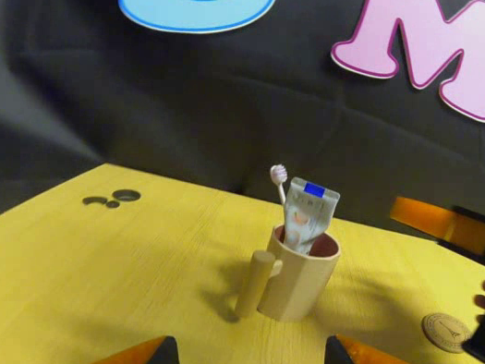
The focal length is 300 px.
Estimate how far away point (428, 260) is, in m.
0.51
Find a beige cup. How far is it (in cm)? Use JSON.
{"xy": [287, 280], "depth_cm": 27.9}
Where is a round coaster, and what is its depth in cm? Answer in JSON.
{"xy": [443, 328], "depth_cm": 32.0}
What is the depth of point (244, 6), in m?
0.37
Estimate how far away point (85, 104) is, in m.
0.51
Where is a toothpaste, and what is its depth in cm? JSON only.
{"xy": [312, 201], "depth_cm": 26.4}
